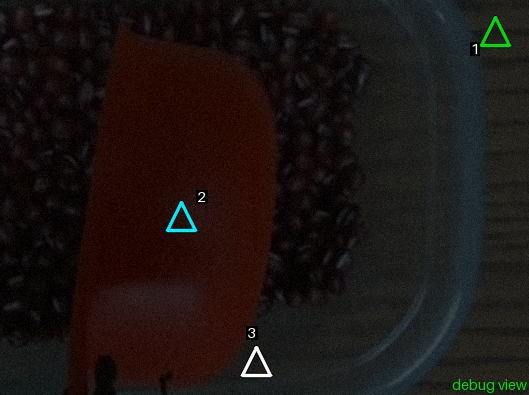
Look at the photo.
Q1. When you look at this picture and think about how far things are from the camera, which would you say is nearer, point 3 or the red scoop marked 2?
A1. red scoop marked 2

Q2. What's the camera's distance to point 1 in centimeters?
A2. 27.9

